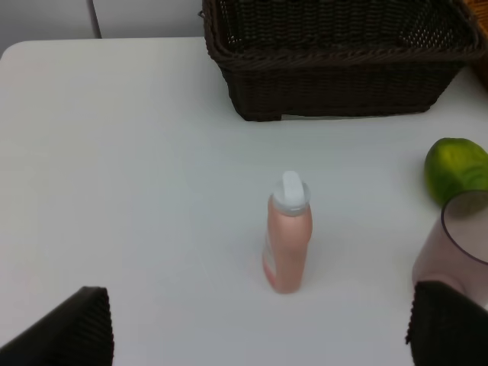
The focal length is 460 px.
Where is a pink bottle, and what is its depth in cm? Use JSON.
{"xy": [288, 235], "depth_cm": 34.1}
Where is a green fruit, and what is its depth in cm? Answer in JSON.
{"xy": [456, 163], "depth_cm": 43.6}
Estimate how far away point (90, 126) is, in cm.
52.5
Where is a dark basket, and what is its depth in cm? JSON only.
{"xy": [299, 57], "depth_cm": 45.0}
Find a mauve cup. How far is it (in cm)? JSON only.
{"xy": [453, 257], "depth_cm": 33.4}
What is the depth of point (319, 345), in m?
0.37
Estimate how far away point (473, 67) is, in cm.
59.5
